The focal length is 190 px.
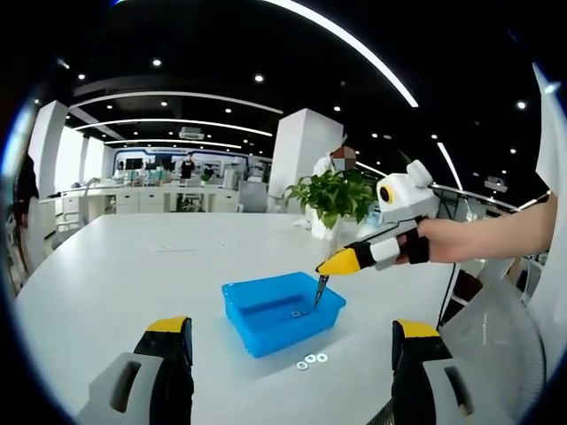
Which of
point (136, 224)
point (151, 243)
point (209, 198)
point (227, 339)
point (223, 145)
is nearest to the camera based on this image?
point (227, 339)

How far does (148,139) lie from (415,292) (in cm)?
598.4

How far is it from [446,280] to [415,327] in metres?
0.675

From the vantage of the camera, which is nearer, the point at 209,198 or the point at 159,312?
the point at 159,312

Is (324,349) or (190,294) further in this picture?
(190,294)

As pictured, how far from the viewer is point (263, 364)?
0.196 m

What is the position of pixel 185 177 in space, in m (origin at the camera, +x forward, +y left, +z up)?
(4.145, 2.809, 1.386)

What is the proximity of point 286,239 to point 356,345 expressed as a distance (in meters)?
0.544

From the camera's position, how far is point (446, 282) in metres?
0.486

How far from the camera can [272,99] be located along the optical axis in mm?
2771

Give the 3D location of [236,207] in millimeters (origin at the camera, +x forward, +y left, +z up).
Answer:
(2578, 808, 330)

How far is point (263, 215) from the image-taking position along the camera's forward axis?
1193mm

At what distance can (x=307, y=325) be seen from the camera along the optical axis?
0.790ft

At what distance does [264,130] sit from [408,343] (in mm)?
5130

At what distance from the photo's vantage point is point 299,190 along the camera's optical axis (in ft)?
2.659

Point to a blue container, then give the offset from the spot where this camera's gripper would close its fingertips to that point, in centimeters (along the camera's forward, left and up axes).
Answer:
(282,310), offset (19.9, 2.4, -8.5)

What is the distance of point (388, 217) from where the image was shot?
24.9 centimetres

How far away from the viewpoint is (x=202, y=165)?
4280mm

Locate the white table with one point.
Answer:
(133, 266)

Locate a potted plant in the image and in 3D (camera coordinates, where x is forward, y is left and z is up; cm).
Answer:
[335, 197], at (71.4, -16.5, 13.2)
